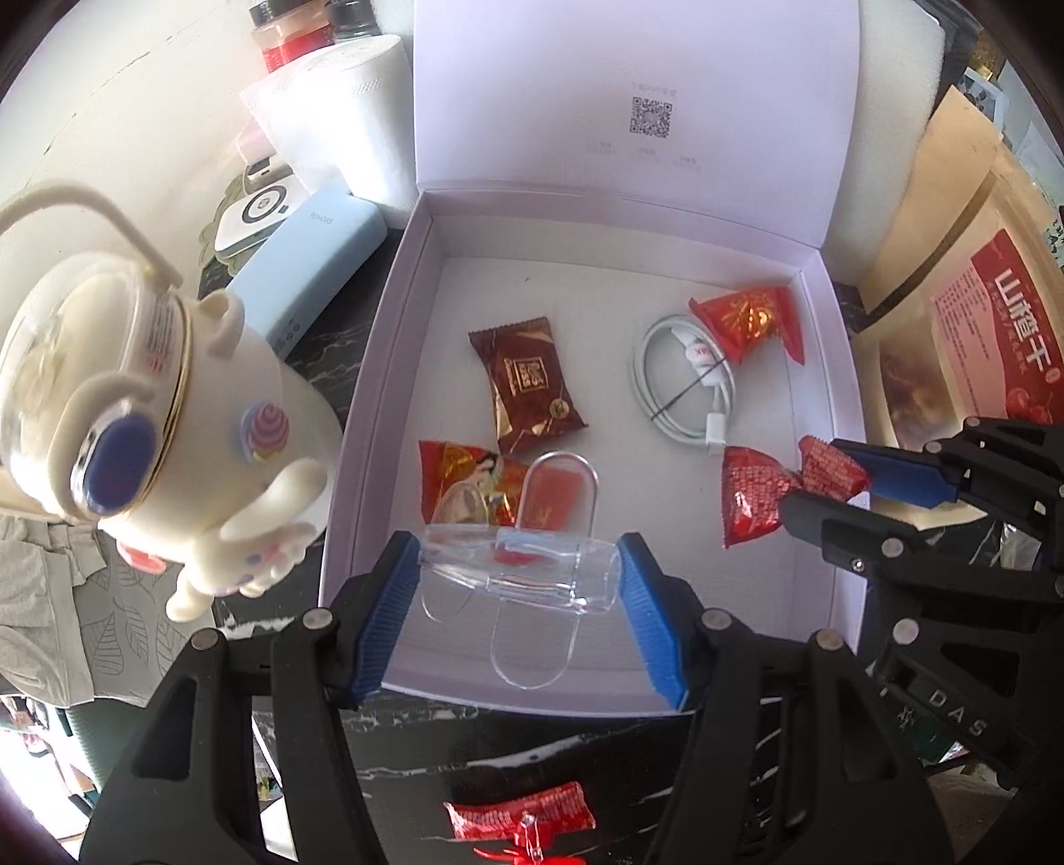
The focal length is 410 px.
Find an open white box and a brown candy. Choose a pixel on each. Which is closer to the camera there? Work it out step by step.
Open white box: at (822, 599), depth ≈ 14.0 cm
Brown candy: at (526, 386), depth ≈ 18.7 cm
Compare the depths: 14.0 < 18.7
Closer to the camera: open white box
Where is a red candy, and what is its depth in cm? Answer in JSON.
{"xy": [765, 493], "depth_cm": 11.5}
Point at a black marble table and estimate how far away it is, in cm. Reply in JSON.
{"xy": [466, 746], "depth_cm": 15.2}
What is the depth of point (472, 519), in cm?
15.3
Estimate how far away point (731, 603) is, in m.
0.166
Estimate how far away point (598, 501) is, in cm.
18.2
